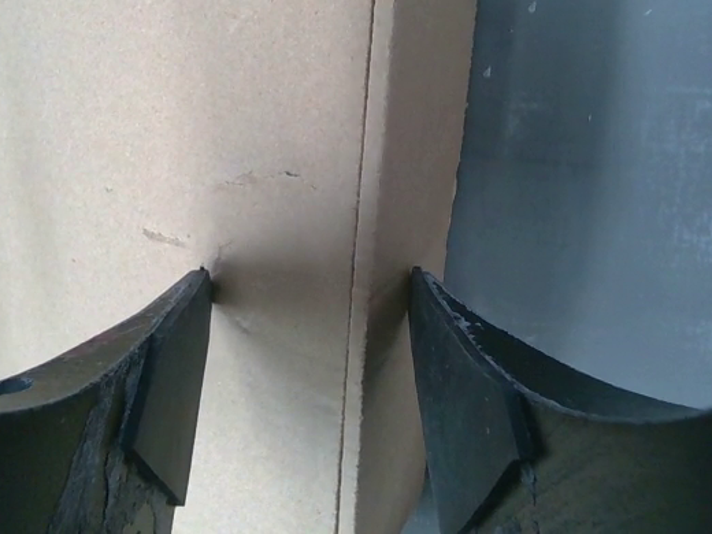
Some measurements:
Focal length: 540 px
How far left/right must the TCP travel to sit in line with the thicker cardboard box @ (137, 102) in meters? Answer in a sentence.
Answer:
The left/right displacement of the thicker cardboard box relative to the tool tip is 0.048 m to the left.
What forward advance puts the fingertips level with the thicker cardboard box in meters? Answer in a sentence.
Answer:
Moving straight along its axis, the tool tip reaches the level of the thicker cardboard box after 0.037 m.
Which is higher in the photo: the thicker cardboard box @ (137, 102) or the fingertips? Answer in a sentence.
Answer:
The thicker cardboard box @ (137, 102) is higher in the photo.
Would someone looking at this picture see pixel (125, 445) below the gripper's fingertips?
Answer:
Yes.
